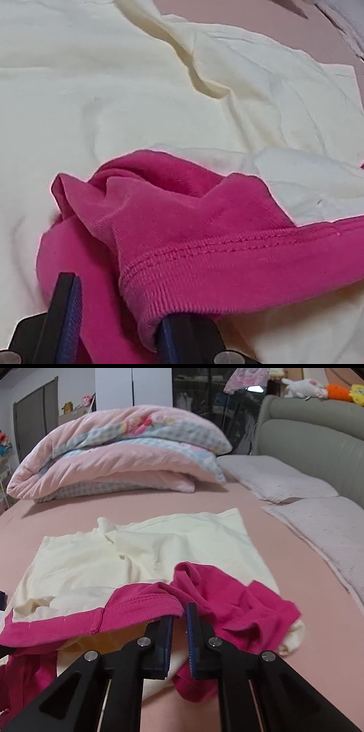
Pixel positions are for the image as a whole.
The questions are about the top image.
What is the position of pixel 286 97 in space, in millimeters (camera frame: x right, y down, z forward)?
(103, -81, 376)

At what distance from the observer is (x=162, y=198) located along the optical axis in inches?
5.08

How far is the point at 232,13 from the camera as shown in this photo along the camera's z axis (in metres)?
0.50

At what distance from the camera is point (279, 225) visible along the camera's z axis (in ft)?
0.42

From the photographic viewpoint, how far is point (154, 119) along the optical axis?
0.934 feet

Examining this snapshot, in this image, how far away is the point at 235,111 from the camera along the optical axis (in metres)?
0.32

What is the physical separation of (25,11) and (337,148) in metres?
0.32

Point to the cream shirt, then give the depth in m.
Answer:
(17,126), 0.226 m

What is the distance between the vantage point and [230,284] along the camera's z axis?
0.357 feet

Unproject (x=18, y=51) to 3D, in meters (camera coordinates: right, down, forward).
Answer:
(-0.116, -0.096, 0.262)

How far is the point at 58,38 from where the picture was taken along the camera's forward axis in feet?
0.94

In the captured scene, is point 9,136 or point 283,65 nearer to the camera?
point 9,136

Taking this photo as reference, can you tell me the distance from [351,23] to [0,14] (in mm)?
669

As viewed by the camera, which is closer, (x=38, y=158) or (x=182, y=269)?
(x=182, y=269)

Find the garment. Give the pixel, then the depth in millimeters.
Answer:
[204, 230], 120 millimeters

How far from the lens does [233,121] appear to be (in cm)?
31.7

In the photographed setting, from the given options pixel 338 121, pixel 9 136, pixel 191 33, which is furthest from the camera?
pixel 338 121

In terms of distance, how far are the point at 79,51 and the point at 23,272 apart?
0.602 ft

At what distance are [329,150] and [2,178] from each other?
0.988 feet
